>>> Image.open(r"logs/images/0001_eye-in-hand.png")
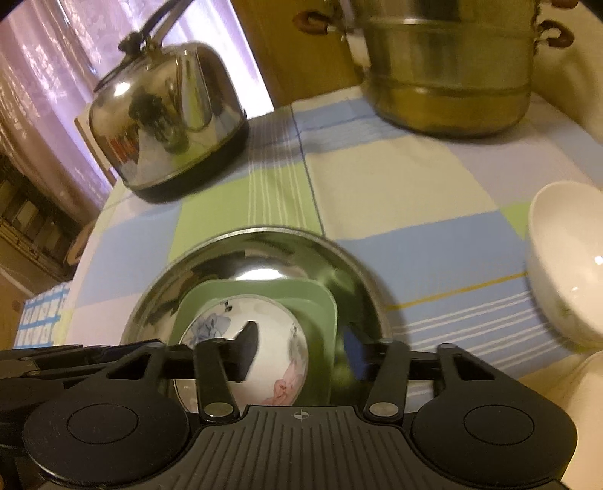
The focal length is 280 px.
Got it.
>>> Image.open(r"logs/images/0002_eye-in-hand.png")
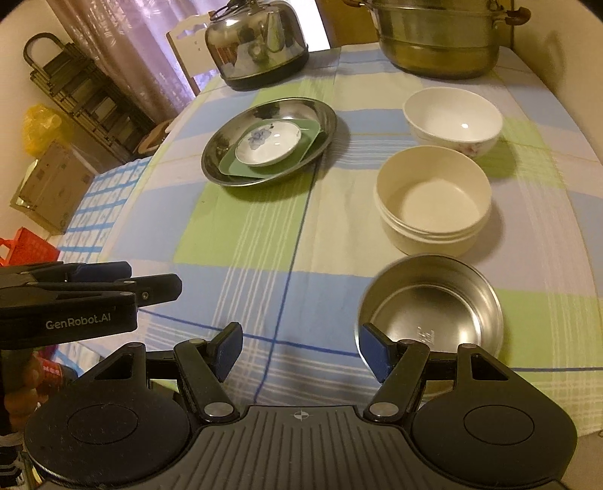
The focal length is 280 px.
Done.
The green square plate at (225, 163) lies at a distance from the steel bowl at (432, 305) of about 35.5 centimetres.
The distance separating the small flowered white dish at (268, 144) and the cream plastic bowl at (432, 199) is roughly 26.1 centimetres.
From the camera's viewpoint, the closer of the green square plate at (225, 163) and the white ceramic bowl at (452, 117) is the white ceramic bowl.
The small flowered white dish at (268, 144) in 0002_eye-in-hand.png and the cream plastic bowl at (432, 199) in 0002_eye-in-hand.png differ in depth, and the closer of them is the cream plastic bowl.
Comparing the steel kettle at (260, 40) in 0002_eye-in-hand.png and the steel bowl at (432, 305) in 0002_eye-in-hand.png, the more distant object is the steel kettle.
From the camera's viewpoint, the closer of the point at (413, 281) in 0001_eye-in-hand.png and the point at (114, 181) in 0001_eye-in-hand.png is the point at (413, 281) in 0001_eye-in-hand.png.
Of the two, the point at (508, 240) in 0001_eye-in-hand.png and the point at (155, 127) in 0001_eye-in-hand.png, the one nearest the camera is the point at (508, 240) in 0001_eye-in-hand.png.
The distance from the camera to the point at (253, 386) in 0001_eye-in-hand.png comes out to 18.0 centimetres.
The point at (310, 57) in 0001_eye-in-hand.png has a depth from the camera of 39.4 centimetres.
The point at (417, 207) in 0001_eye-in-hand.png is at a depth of 24.1 centimetres.
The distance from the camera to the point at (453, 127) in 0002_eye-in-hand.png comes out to 29.0 centimetres.
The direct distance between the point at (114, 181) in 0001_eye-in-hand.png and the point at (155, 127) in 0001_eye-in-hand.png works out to 140.4 centimetres.
